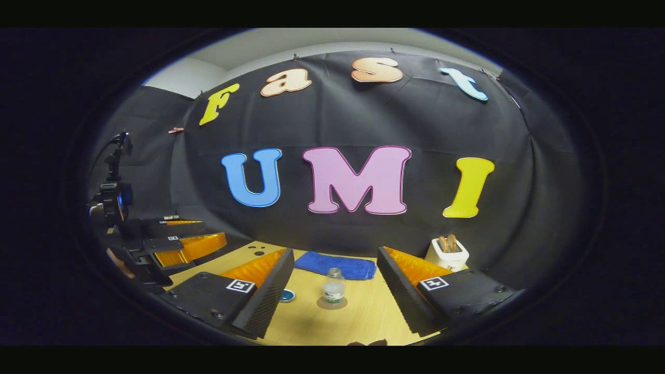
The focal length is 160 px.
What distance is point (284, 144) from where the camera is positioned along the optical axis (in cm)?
62.1

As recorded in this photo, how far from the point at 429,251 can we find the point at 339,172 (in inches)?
22.68

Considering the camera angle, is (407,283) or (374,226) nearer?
(407,283)

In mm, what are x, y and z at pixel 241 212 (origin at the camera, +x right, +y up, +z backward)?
(-469, -75, -707)

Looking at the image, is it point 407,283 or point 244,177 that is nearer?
point 407,283

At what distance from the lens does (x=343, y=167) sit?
597 mm

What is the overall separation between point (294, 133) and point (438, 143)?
59.4cm

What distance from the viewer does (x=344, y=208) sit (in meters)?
0.653

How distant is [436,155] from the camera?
1.606 ft

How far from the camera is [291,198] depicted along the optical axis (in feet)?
2.292

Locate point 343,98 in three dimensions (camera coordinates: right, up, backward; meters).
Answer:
(0.043, 0.454, -0.497)

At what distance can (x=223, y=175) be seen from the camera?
2.025 feet

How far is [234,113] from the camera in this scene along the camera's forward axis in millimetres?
540

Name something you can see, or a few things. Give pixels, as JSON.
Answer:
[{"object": "round coaster", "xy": [328, 306]}]

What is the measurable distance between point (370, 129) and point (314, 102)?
0.271 meters

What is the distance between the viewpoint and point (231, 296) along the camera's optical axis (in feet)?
0.165

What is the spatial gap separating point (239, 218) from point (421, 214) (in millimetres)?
879

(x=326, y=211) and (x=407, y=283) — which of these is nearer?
(x=407, y=283)
